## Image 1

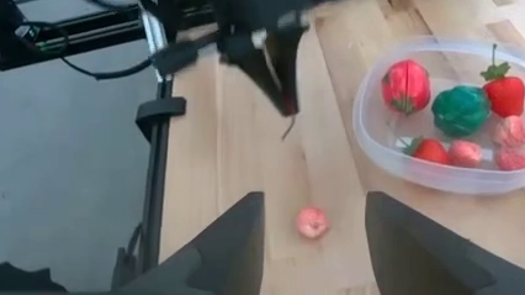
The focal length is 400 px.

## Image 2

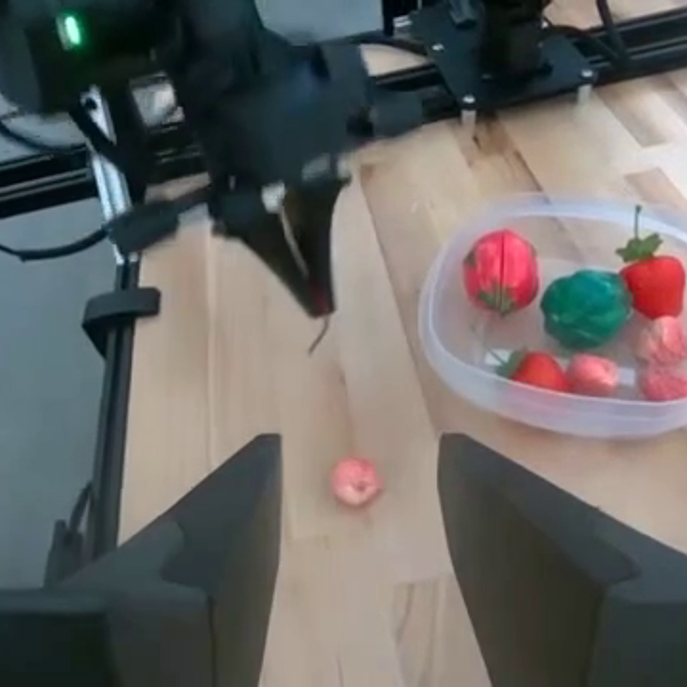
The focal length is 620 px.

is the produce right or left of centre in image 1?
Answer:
Right
